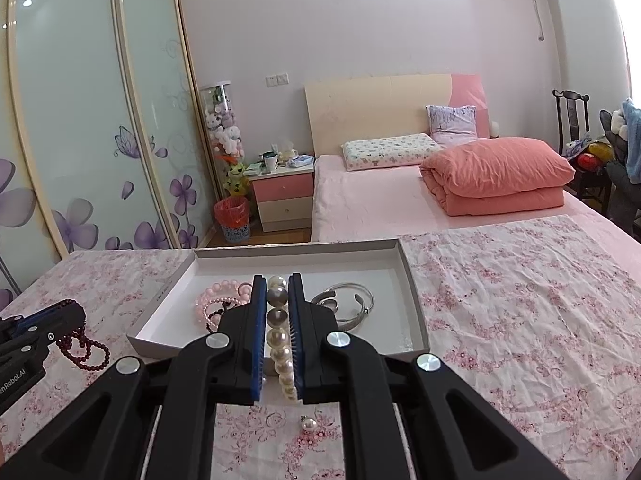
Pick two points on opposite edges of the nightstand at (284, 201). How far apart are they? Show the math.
Physical size ≈ 46.0 cm
Endpoints: (280, 168), (288, 229)
Apparent size = √((288 - 280)² + (229 - 168)²) = 62 px
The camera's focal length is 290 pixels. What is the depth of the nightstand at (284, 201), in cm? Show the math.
Depth = focal length × physical size / apparent size = 290 × 46.0 / 62 = 215.2 cm
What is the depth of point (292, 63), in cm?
204.0
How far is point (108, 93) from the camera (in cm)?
127.3
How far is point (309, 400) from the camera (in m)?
0.07
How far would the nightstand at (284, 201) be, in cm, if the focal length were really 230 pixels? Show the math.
Depth = focal length × physical size / apparent size = 230 × 46.0 / 62 = 170.6 cm
